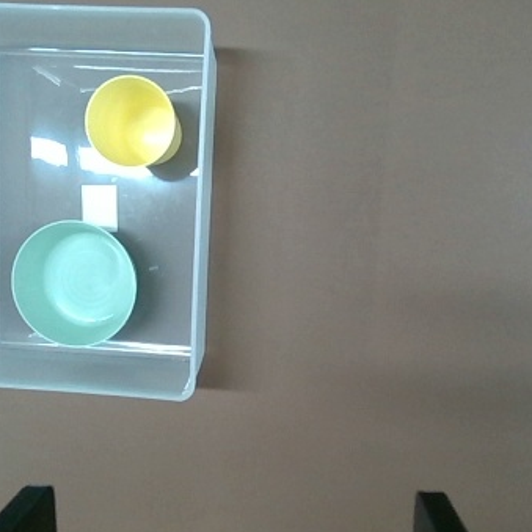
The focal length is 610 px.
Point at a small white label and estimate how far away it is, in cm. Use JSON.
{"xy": [98, 195], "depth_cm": 60.4}
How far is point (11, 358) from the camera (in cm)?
59.7
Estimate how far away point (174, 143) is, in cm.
56.4
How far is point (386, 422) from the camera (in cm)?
61.3
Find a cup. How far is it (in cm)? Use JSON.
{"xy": [132, 124], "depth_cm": 57.7}
